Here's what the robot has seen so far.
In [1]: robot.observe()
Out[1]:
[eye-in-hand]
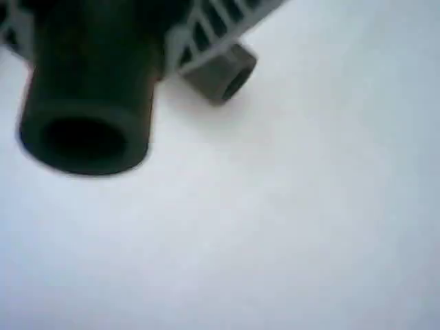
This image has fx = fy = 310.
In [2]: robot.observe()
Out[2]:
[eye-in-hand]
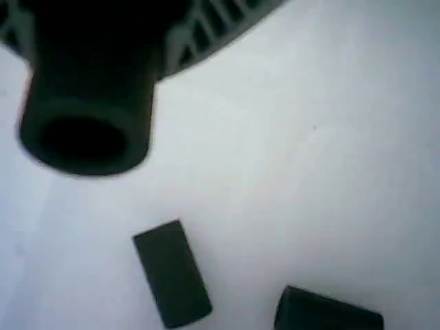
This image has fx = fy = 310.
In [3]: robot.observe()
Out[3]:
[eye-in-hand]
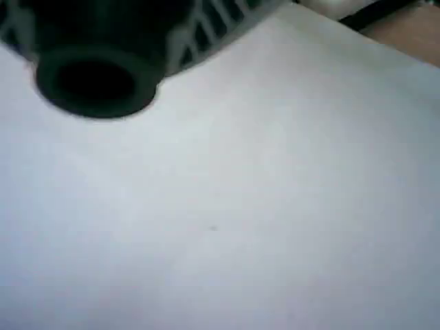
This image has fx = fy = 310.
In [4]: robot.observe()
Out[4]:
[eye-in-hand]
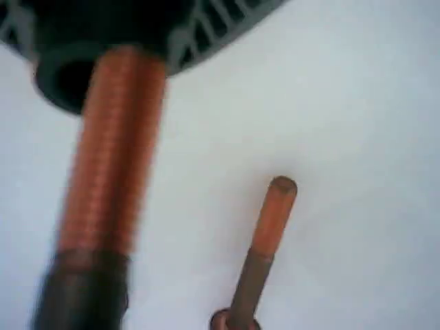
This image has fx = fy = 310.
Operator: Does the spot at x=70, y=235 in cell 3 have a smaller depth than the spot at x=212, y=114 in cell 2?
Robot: yes
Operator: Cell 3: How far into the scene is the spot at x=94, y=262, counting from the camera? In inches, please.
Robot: 9.2 inches
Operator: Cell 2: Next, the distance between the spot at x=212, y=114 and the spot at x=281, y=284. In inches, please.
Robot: 6.4 inches
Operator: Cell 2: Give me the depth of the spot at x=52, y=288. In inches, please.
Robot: 9.6 inches
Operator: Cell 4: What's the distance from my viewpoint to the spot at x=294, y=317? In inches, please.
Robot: 7.1 inches
